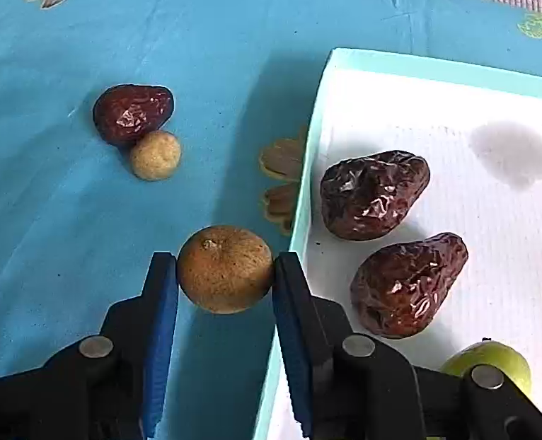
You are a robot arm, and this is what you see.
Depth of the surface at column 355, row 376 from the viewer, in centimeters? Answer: 8.0cm.
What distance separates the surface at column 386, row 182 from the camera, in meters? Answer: 0.160m.
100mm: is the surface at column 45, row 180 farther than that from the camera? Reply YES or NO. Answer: YES.
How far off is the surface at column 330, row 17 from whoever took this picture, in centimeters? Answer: 27.4cm.
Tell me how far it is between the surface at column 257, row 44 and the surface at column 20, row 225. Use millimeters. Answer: 179mm.
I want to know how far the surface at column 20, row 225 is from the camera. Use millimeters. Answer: 189mm.
